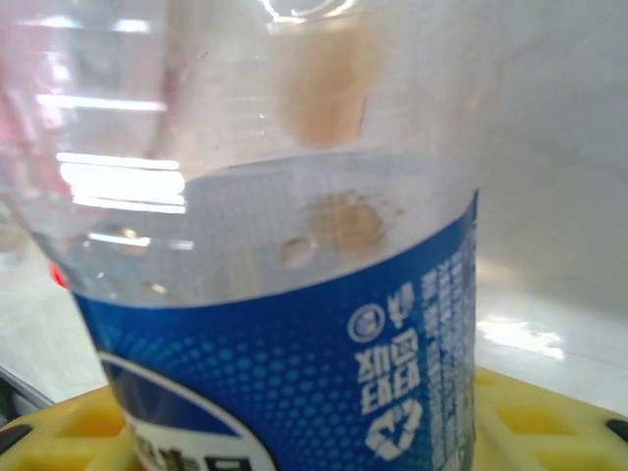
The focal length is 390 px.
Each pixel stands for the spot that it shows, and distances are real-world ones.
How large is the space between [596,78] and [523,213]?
38 millimetres

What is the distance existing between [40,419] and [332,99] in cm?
11.7

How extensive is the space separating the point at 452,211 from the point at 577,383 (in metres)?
0.064

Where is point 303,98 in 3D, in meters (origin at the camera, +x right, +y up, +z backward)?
(-0.002, 0.049, -0.138)

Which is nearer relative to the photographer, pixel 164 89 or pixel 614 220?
pixel 614 220

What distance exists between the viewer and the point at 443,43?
4.43 inches

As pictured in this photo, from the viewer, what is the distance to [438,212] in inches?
4.88

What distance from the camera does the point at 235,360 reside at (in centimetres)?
4.5

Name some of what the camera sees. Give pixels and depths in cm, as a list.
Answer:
- blue-labelled bottle (295, 374): 4.5 cm

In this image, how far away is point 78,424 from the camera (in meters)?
0.068

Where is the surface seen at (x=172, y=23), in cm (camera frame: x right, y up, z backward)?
(-5.7, 8.8, -15.8)

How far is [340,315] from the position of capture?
0.044 m

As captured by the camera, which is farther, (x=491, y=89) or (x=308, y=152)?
(x=308, y=152)

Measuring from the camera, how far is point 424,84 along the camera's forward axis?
0.386 feet

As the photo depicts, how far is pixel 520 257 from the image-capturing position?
115 mm

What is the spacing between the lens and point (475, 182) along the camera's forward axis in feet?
0.383

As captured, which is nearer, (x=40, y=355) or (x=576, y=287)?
(x=576, y=287)

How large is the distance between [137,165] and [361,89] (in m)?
0.114
